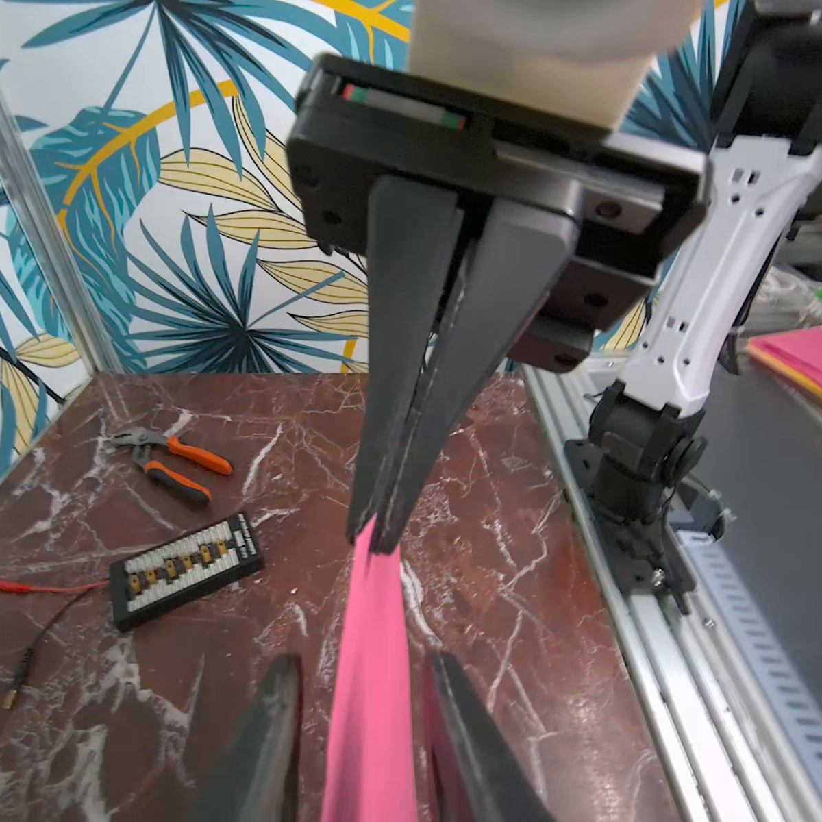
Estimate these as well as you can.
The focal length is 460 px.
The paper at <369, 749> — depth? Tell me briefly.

Maybe 3.5 inches.

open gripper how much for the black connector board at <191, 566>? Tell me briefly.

Roughly 2.6 inches.

